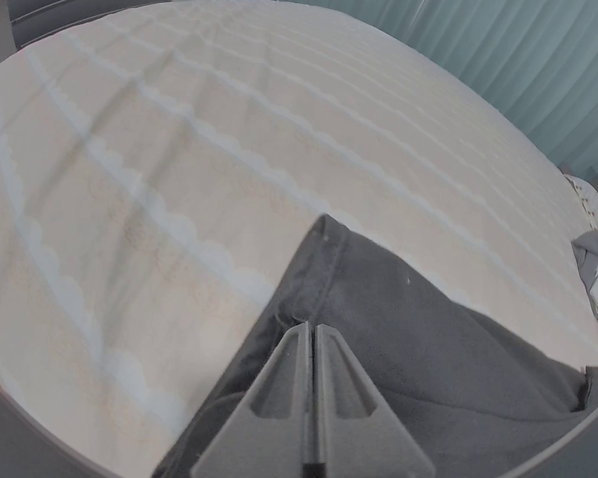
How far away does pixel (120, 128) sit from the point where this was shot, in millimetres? 150 mm
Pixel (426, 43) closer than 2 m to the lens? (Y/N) Y
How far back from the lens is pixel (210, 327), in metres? 0.112 m
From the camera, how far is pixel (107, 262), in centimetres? 10.8 cm
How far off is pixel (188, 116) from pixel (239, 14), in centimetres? 45.1 cm
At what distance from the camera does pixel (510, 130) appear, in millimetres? 567 mm
